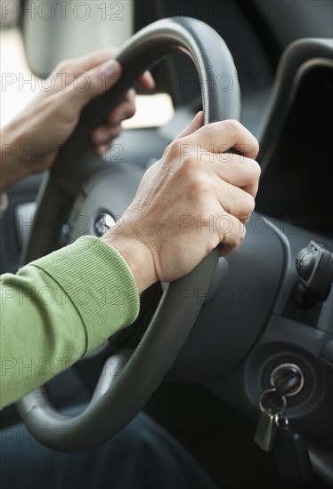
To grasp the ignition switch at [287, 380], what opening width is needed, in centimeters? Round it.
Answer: Around 3 cm, I'd say.
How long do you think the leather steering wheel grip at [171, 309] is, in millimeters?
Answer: 367 mm end to end.
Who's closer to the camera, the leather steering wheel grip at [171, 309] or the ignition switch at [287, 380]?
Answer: Going with the leather steering wheel grip.
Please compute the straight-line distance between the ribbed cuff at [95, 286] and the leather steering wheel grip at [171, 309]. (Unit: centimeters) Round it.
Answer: Roughly 6 cm in a straight line.
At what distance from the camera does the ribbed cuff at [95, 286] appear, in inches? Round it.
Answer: 30 in, roughly.
